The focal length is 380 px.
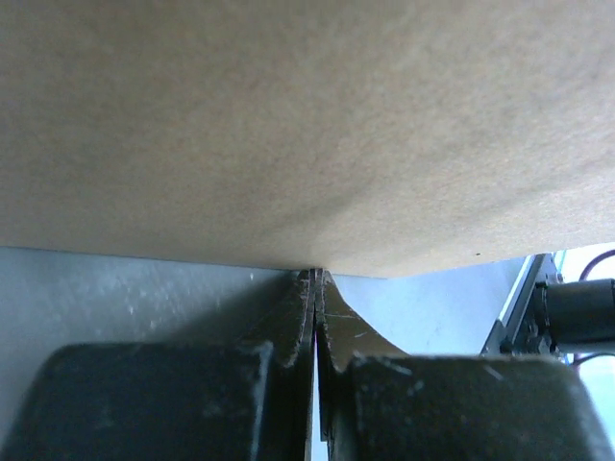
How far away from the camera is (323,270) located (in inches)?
5.76

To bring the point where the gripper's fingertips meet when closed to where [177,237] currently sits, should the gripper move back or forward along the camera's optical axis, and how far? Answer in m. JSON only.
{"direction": "back", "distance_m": 0.052}

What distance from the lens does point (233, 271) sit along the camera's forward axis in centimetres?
13.5

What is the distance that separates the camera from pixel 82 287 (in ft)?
0.328

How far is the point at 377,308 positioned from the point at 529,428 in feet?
0.542

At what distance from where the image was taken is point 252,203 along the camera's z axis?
7.9cm

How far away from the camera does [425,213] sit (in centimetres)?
9.6

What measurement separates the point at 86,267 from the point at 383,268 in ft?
0.371

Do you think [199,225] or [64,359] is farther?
[199,225]

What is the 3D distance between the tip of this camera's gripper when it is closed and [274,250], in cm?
3.6

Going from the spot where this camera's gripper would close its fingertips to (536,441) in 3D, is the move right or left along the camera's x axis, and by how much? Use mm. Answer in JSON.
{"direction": "right", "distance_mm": 17}

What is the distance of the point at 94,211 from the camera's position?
0.249 ft

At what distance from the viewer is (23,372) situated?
88 mm

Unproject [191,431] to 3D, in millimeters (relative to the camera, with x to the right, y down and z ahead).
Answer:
(-10, 16, 30)

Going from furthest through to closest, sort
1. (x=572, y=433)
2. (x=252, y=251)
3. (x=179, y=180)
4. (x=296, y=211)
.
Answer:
(x=252, y=251), (x=296, y=211), (x=179, y=180), (x=572, y=433)

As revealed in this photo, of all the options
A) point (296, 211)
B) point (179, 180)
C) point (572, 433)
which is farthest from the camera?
point (296, 211)

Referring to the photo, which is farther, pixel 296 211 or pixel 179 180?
pixel 296 211

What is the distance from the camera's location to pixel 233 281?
0.440 feet

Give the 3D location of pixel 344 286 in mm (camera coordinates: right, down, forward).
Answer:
(15, 26, 176)

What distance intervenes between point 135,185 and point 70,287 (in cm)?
5.1

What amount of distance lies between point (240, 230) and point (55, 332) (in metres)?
0.053

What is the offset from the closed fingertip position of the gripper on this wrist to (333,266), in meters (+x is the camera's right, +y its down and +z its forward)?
(0.008, -0.005, 0.003)

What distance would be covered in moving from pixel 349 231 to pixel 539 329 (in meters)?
0.303

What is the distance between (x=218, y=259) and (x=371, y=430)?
0.101 metres

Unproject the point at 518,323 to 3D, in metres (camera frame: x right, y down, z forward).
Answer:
(0.173, 0.077, 0.312)

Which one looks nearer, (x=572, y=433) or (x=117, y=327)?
(x=572, y=433)

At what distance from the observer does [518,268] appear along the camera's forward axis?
1.212ft
